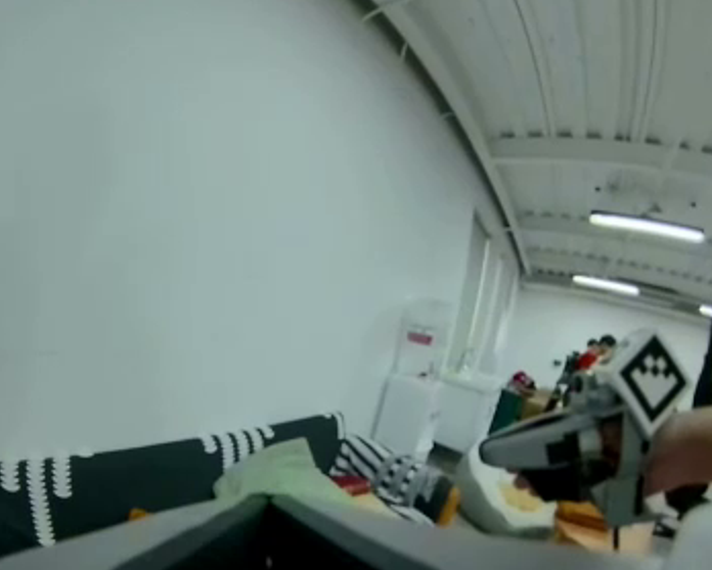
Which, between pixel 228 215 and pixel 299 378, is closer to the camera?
pixel 228 215

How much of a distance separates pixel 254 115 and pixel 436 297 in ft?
6.158

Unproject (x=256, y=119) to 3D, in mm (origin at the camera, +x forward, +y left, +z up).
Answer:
(962, 294, 561)

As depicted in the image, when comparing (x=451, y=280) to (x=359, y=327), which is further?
(x=451, y=280)

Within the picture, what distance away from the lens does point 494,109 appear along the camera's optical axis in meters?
2.374

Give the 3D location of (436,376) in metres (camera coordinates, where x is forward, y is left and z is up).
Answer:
(1.782, -0.479, -0.511)

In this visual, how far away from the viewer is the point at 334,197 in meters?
1.322

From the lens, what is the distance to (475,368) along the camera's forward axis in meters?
4.543

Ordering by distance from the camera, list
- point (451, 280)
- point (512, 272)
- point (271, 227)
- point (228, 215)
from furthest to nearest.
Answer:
point (512, 272) > point (451, 280) > point (271, 227) > point (228, 215)

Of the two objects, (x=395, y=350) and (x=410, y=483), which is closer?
(x=410, y=483)

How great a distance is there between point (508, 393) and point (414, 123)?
302.4 cm

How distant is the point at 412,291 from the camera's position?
2056 millimetres

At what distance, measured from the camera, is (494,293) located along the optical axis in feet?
16.011

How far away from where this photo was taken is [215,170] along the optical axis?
2.790 feet

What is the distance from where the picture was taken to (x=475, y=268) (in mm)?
3857

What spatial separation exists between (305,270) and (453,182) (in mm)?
1799

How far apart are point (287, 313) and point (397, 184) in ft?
3.391

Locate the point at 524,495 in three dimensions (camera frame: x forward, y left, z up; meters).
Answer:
(1.852, -1.274, -1.359)

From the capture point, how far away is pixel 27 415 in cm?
41.2

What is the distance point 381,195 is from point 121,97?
1.238 meters

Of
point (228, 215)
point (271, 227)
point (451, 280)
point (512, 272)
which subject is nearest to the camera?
point (228, 215)

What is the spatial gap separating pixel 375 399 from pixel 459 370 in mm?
1566

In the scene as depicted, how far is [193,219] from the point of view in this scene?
2.621ft
